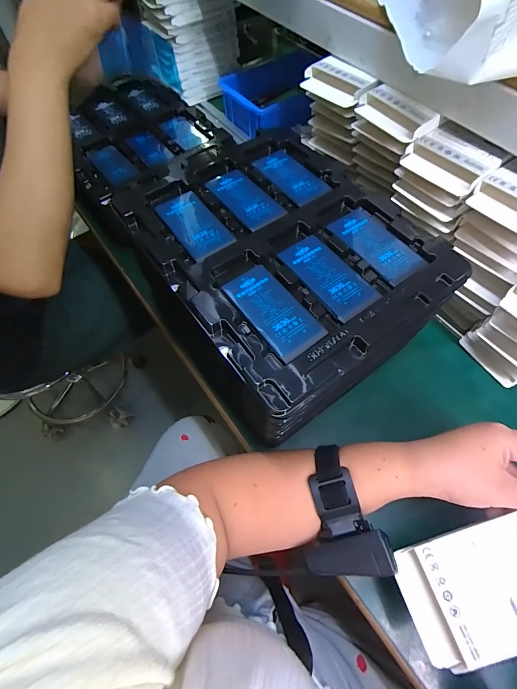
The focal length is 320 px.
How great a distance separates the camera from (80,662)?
0.409 ft

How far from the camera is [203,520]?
24.7 cm

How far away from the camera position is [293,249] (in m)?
0.289

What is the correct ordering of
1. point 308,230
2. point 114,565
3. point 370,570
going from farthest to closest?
point 308,230 > point 370,570 > point 114,565

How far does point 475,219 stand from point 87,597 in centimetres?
43.7

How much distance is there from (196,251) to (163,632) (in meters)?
0.260

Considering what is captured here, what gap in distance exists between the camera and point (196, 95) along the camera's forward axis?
652 mm

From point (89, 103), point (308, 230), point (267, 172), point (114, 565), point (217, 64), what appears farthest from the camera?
point (217, 64)

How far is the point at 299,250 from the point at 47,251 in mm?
294

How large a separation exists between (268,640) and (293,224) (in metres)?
0.322

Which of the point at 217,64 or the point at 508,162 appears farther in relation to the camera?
the point at 217,64

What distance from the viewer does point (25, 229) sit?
34.3 cm

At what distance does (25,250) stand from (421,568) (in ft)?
1.614

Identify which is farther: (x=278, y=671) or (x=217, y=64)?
(x=217, y=64)

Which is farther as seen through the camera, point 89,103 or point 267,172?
point 89,103

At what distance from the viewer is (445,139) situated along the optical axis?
0.332m

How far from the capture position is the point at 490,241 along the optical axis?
0.335 m

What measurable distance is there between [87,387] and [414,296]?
1.115m

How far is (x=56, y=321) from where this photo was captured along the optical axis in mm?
677

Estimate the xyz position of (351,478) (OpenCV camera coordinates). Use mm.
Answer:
(78, 111, 268)

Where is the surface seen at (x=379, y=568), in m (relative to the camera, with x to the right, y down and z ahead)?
(0.094, 0.175, 0.250)

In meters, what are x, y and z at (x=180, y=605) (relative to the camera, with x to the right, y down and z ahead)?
(-0.044, 0.148, 0.182)

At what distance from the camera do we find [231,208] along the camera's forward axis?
0.314m
